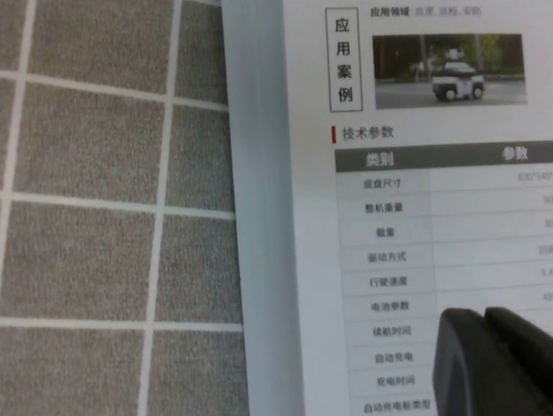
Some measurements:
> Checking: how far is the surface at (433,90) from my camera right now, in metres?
The camera is 0.182 m from the surface at (433,90).
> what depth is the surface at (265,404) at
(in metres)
Roughly 0.188 m.
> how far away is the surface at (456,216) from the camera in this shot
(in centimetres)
The camera is 17.9 cm from the surface at (456,216).
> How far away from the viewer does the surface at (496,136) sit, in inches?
7.2 in from the camera.
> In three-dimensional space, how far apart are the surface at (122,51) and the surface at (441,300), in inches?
5.6 in
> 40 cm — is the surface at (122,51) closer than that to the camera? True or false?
true
